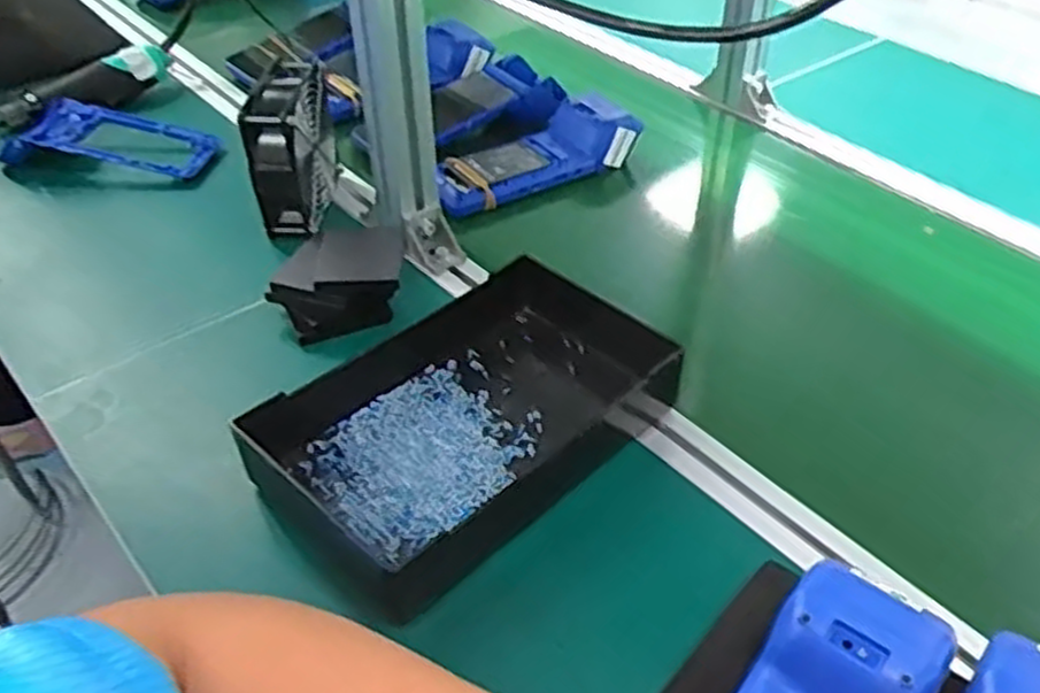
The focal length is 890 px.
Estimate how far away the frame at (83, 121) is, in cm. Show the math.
Edges: (13, 137), (219, 154)
Real size ≈ 20.0 cm
Size in pixels = sqrt((219 - 13)^2 + (154 - 137)^2) = 207 px
Depth = focal length * real size / size in pixels = 890 * 20.0 / 207 = 86.0 cm
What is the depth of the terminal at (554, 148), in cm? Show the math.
Edges: (437, 186), (640, 121)
Real size ≈ 21.1 cm
Size in pixels = sqrt((640 - 437)^2 + (186 - 121)^2) = 213 px
Depth = focal length * real size / size in pixels = 890 * 21.1 / 213 = 88.2 cm
